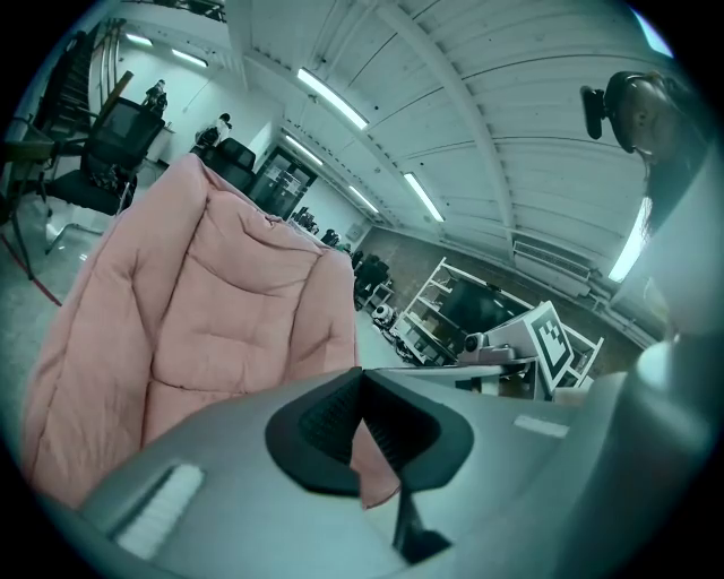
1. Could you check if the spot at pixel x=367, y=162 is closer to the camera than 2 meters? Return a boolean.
false
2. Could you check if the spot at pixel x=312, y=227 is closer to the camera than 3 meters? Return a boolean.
false
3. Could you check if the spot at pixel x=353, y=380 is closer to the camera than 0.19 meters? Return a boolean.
true
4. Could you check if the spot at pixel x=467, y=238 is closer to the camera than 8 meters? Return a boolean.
true
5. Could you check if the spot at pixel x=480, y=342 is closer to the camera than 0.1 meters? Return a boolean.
false
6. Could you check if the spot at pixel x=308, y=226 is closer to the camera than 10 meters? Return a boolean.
true
